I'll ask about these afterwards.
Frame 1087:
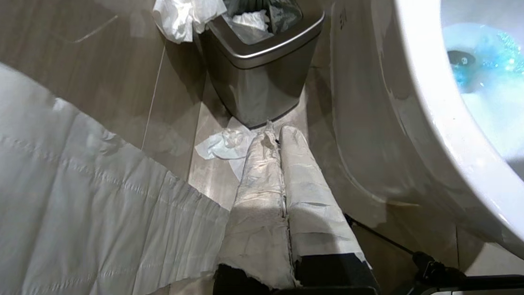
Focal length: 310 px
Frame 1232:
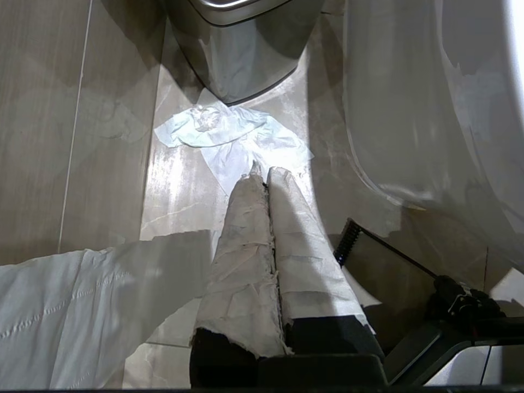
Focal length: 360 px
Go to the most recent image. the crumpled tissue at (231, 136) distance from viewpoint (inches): 23.9
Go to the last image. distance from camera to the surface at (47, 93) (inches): 11.6
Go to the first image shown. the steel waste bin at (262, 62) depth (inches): 18.3
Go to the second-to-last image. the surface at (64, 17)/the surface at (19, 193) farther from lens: surface at (64, 17)
